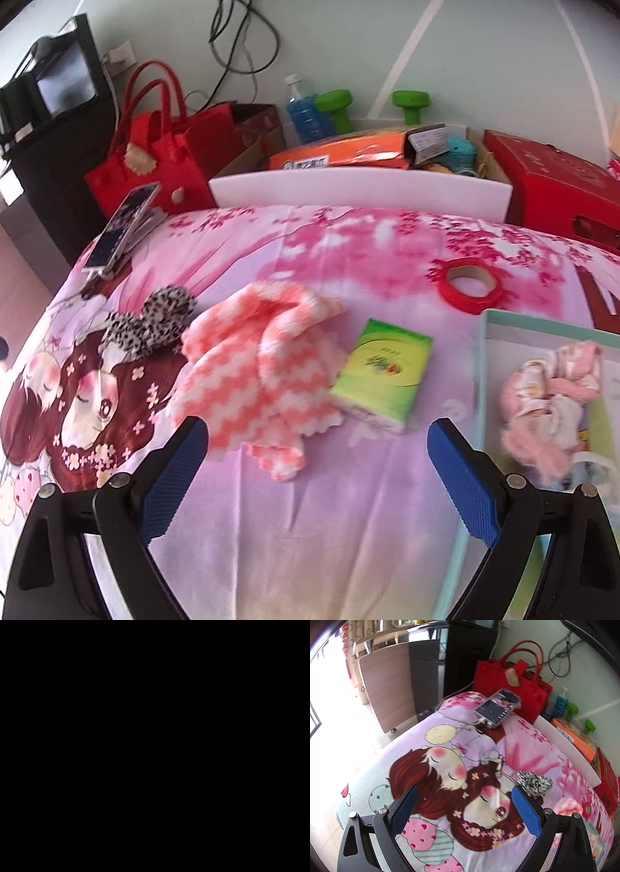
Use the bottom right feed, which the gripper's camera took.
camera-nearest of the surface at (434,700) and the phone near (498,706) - The phone near (498,706)
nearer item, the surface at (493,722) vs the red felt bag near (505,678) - The surface at (493,722)
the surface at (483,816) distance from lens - 18.6cm
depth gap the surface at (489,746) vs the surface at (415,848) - 12.6cm
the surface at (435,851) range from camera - 14.3cm
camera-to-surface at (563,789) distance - 22.8cm
